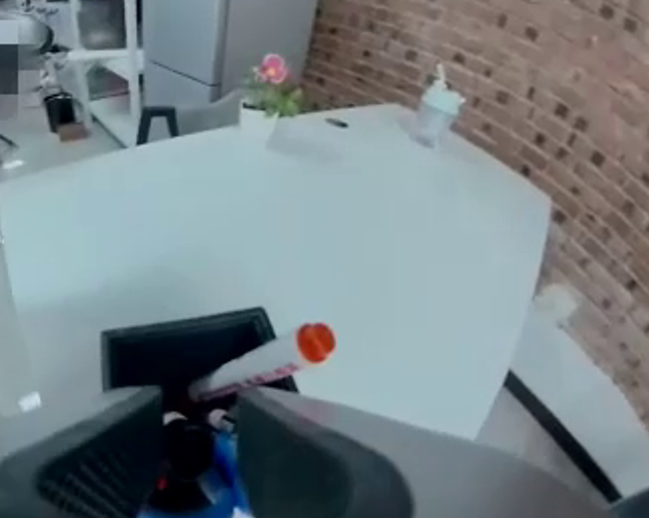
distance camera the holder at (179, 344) 14.6 centimeters.
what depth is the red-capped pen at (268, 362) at 12.7 centimeters.
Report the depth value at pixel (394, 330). 35.2 centimeters.
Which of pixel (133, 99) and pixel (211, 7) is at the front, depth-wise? Pixel (211, 7).
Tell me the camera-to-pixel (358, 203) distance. 50.2 centimeters.
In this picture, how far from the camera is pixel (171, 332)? 13.9 centimeters.
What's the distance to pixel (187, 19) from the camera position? 78.9 centimeters.
